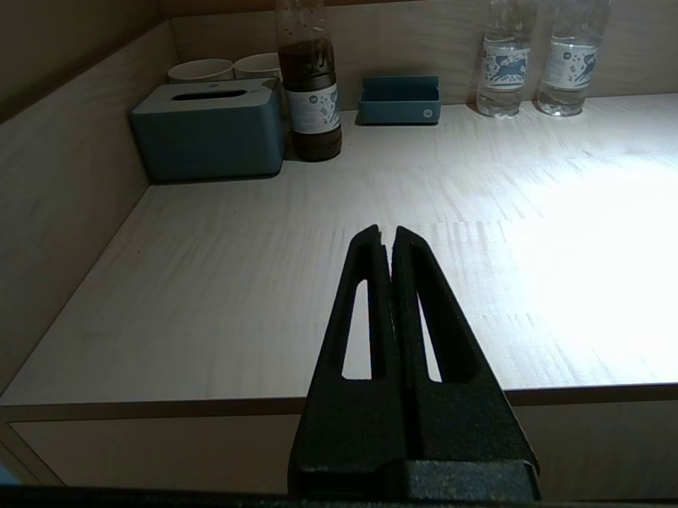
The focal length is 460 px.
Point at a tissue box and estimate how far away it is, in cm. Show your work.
Location: (205, 124)
Opposite edges: (134, 134), (281, 126)
Size in pixels = √((281 − 134)² + (134 − 126)²) = 147 px
True size ≈ 16.6 cm
Depth = focal length × true size / size in pixels = 460 × 16.6 / 147 = 51.9 cm
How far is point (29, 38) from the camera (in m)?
0.39
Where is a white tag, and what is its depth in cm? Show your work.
Location: (311, 106)
Opposite edges: (290, 113), (338, 108)
Size in pixels = √((338 − 290)² + (113 − 108)²) = 48 px
True size ≈ 5.8 cm
Depth = focal length × true size / size in pixels = 460 × 5.8 / 48 = 55.6 cm
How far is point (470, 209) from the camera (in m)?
0.48
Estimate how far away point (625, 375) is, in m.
0.31
